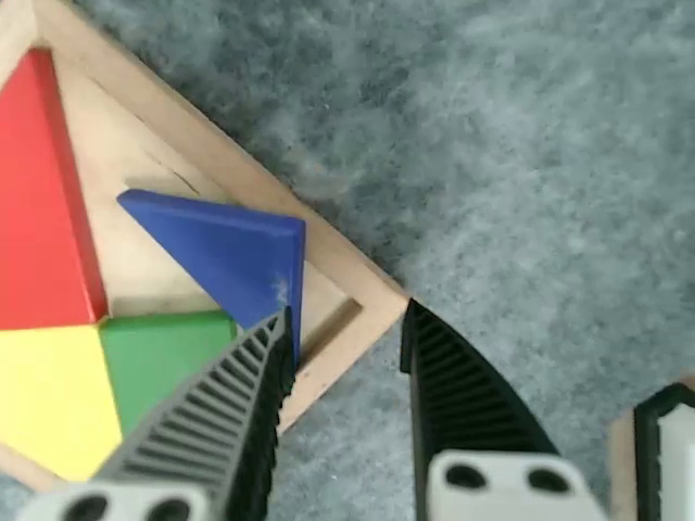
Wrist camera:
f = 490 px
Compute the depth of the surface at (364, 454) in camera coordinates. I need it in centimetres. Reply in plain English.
16.4 cm.
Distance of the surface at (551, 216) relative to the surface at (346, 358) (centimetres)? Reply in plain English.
Roughly 7.2 cm in a straight line.
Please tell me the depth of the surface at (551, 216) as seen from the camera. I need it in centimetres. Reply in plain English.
Depth: 14.2 cm.
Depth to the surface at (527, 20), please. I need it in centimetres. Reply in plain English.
The camera is 12.6 cm from the surface at (527, 20).
